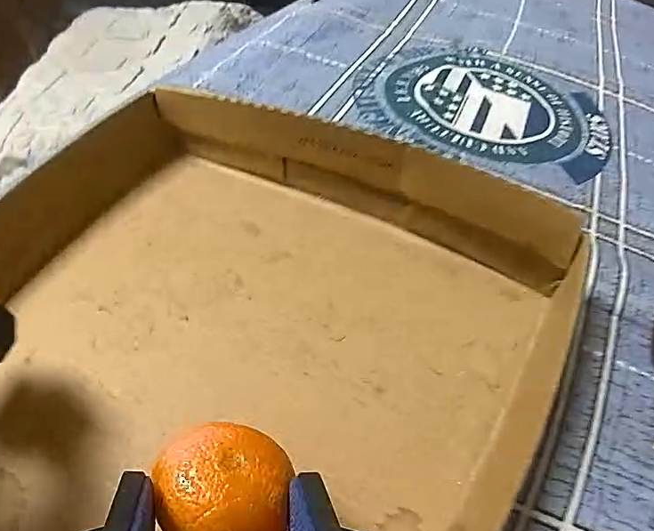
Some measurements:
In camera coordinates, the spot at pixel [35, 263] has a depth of 8.2 inches.
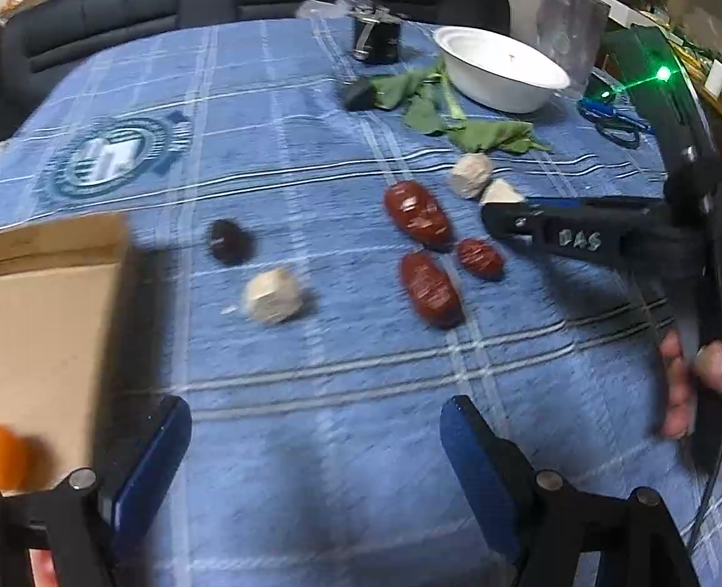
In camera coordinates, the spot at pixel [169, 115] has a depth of 11.8 inches.
